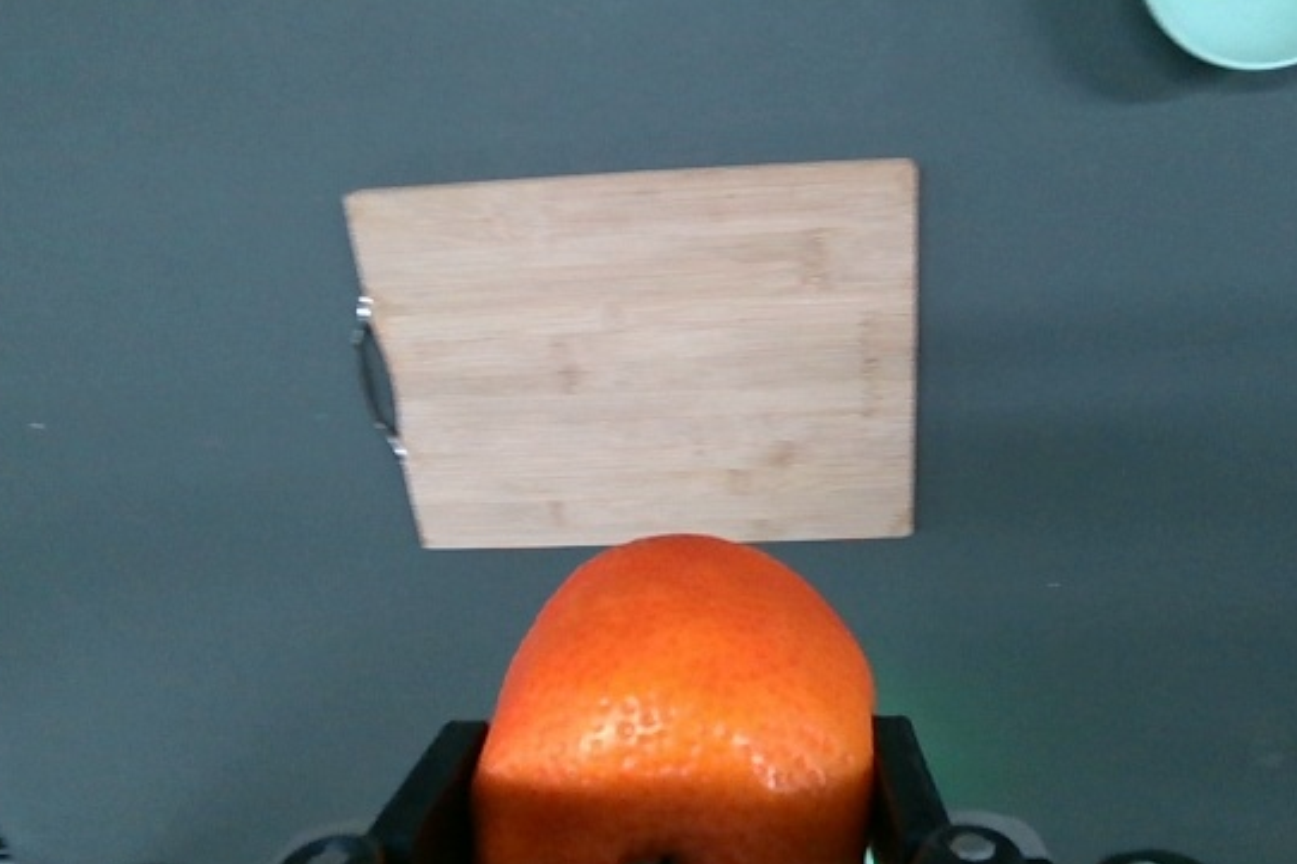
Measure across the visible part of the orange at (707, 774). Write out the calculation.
Physical size ≈ 6.1 cm
Edge pixels: (475, 774), (877, 774)
Apparent size = 877 - 475 = 402 px
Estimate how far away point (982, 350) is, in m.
0.567
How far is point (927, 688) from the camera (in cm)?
66.7
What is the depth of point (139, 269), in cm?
57.3
